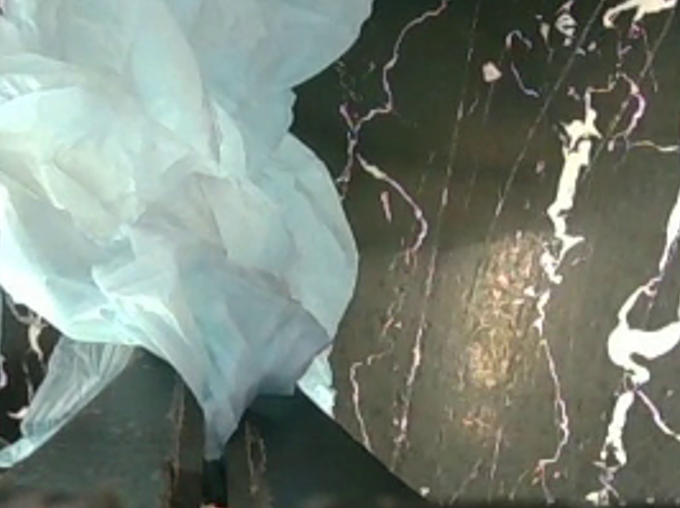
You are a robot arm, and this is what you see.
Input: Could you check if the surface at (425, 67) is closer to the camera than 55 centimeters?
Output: yes
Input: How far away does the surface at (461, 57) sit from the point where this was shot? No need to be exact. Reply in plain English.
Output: 35 centimeters, roughly.
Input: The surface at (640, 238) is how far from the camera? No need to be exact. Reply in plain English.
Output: That's 33 centimeters.
